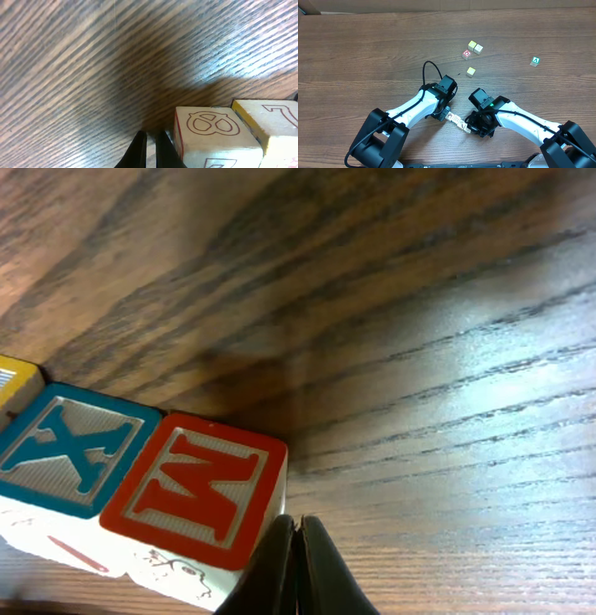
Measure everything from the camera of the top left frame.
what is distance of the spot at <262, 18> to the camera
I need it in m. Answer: 0.06 metres
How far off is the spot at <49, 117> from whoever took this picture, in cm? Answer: 10 centimetres
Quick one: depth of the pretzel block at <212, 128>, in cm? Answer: 7 centimetres
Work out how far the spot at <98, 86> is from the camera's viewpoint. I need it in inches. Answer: 3 inches
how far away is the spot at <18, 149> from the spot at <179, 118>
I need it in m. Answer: 0.12 metres
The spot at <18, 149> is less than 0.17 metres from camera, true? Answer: yep
